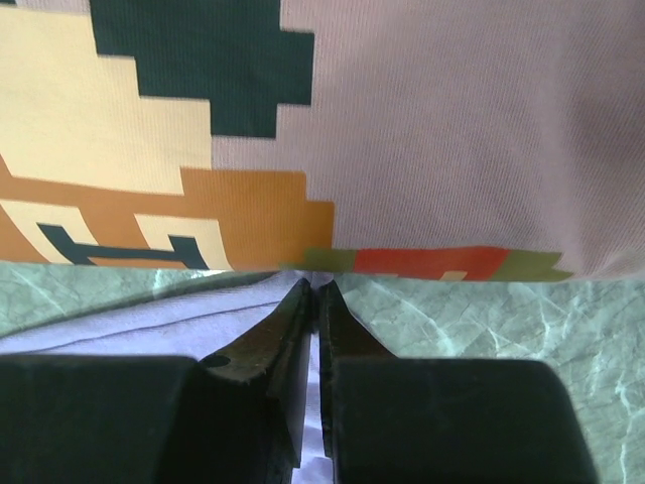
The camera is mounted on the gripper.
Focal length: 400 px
Q1. whether the spot at x=297, y=102 is farther from the viewer than the spot at x=623, y=384
Answer yes or no.
A1. no

Q2. Distance from the spot at x=297, y=102 to the spot at x=623, y=384 (centimetres)? Answer in a sentence.
A2. The actual distance between the spot at x=623, y=384 and the spot at x=297, y=102 is close to 18.8 centimeters.

Q3. Has the spot at x=410, y=219 got more than 6 centimeters of space between it and the camera? Answer yes or no.
A3. yes

Q4. Distance, the spot at x=140, y=214 to the spot at x=465, y=89 (centimetres)? Answer in a sentence.
A4. The vector from the spot at x=140, y=214 to the spot at x=465, y=89 has a length of 7.9 centimeters.

Q5. i need the depth for the spot at x=465, y=89
Report lengths in centimetres. Use a full sentence.
A5. The distance from the camera to the spot at x=465, y=89 comes out to 8.2 centimeters.

Q6. Please tell me the depth of the spot at x=620, y=162 as seen from the camera. Report lengths in centimetres. Tell me briefly.
A6. The depth of the spot at x=620, y=162 is 9.0 centimeters.

